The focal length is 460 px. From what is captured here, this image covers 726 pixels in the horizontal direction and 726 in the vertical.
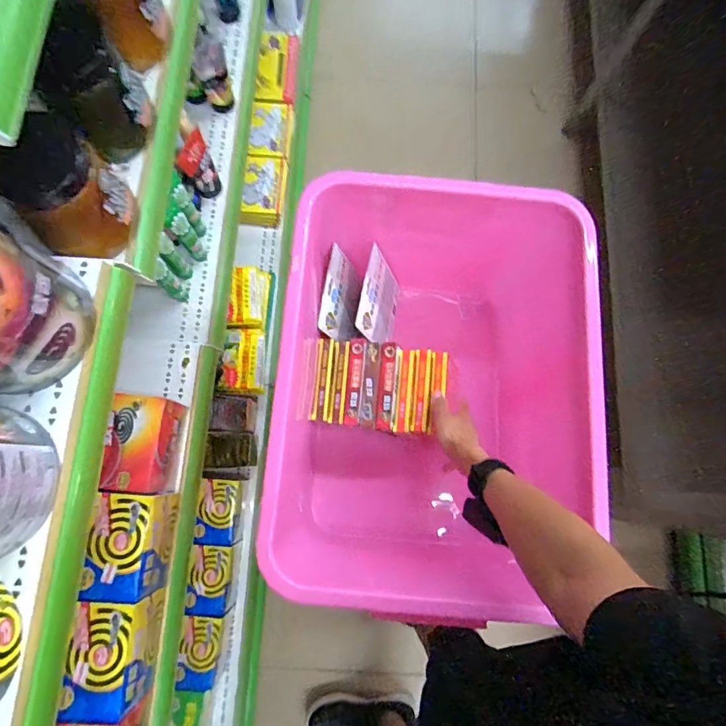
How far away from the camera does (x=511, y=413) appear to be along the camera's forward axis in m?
0.789

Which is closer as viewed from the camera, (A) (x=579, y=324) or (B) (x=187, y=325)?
(A) (x=579, y=324)

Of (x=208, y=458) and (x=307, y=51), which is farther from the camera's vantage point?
(x=307, y=51)

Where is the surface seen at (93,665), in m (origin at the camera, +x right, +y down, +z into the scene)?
(-0.334, 0.375, 0.571)

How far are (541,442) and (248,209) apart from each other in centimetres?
99.1

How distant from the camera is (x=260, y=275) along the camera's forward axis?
116.5 cm

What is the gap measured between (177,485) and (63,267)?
38.1 cm

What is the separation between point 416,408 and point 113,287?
0.450 m

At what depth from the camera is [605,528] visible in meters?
0.537

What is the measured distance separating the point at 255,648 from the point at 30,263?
3.393ft

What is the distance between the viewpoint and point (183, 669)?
3.027 feet

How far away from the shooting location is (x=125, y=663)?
0.578 metres

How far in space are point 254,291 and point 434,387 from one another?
23.91 inches

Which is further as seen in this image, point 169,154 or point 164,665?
point 164,665

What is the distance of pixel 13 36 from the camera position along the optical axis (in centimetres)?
31.6

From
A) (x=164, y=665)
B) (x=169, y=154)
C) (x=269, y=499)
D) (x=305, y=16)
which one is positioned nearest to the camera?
(x=269, y=499)

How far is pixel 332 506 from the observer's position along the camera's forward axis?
0.811 m

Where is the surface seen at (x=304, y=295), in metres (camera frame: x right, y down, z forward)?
(-0.092, -0.106, 0.723)

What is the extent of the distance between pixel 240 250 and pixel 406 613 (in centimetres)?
102.4

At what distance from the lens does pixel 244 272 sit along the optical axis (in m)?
1.144

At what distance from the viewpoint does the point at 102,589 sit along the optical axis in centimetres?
59.3

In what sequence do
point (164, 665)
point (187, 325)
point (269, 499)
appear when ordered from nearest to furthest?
point (269, 499) → point (164, 665) → point (187, 325)

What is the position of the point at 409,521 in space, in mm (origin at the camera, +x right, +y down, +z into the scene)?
(87, 295, 857)
